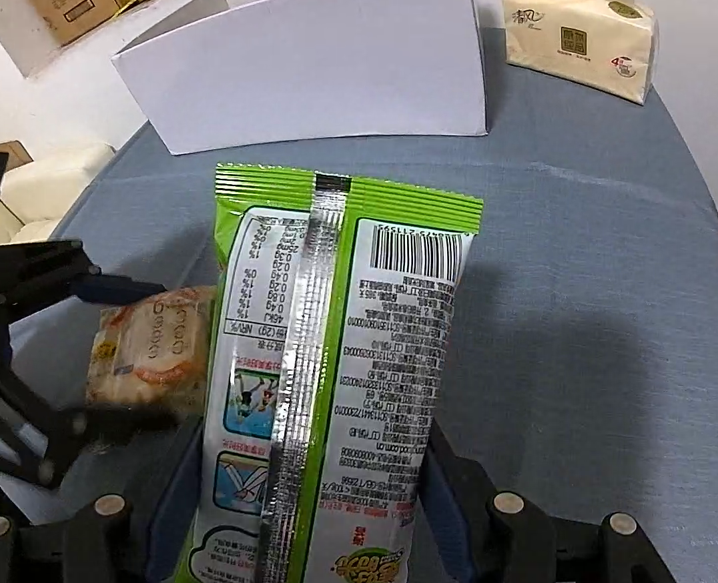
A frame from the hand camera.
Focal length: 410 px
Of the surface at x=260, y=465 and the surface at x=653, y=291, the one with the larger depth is the surface at x=653, y=291.
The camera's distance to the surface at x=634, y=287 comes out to 0.180 metres.
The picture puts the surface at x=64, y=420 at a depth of 0.135 metres.
